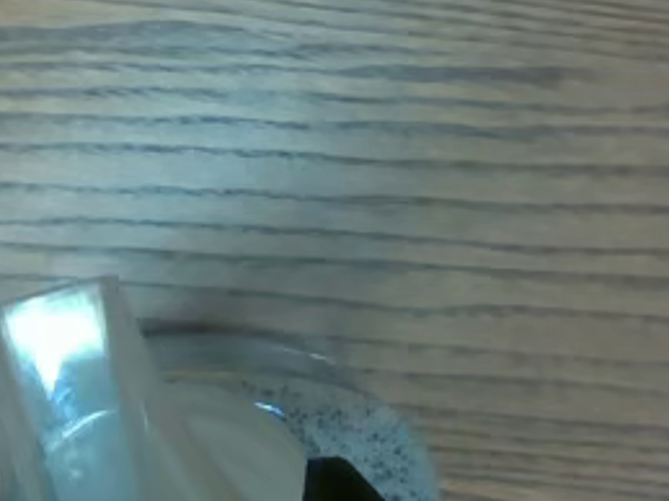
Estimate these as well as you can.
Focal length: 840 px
Depth comparison between point (347, 481) and point (559, 295): which is farther? Answer in a sentence.
In this photo, of point (347, 481) and point (559, 295), the more distant one is point (559, 295).
Depth comparison between point (355, 231) and point (37, 481): which is farther? Answer in a sentence.
In this photo, of point (355, 231) and point (37, 481), the more distant one is point (355, 231).
Guess how far point (37, 6) is from the lens. Answer in a sentence.
Point (37, 6) sits 22.9 cm from the camera.
Say how far point (37, 481) is from point (73, 140). Answer in a sentence.
Taking depth into account, point (37, 481) and point (73, 140) are 16.3 cm apart.
Is the camera more than 14 cm away from point (73, 140)? (yes/no)
Yes
Camera-to-point (344, 375) range? Answer in a sentence.
Along the camera's viewing axis, point (344, 375) is 24.5 cm out.
